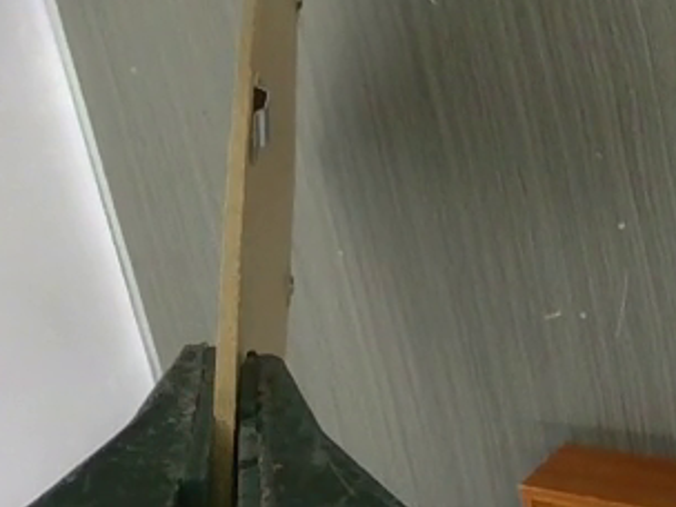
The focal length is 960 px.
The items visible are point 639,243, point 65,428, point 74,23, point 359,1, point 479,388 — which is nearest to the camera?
point 639,243

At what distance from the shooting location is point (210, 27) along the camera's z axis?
620mm

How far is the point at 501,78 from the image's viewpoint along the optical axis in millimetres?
500

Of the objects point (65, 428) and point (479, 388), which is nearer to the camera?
point (479, 388)

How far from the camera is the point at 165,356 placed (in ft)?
2.544

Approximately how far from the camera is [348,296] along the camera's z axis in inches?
24.41

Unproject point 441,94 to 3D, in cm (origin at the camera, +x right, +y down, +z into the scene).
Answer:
(5.4, -8.5, 52.5)

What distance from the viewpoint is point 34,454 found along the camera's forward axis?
0.739m

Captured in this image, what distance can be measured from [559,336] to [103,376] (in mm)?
408

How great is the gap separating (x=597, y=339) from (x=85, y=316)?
16.81 inches

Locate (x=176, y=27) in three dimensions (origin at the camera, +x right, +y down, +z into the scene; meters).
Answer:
(-0.110, -0.152, 0.640)

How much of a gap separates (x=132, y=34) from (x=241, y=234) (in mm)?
563

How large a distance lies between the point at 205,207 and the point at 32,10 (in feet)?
0.719

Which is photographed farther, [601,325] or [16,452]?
[16,452]

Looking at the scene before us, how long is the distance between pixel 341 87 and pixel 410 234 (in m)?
0.095

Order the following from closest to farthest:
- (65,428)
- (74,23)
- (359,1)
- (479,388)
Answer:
(359,1), (479,388), (74,23), (65,428)

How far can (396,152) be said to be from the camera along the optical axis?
55.8 cm

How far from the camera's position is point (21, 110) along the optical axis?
727mm

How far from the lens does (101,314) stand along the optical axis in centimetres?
78.4

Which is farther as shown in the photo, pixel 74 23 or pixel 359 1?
pixel 74 23

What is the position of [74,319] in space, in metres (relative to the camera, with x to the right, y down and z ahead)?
(-0.216, 0.053, 0.765)

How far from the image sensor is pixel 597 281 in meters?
0.503

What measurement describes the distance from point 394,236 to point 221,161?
146mm
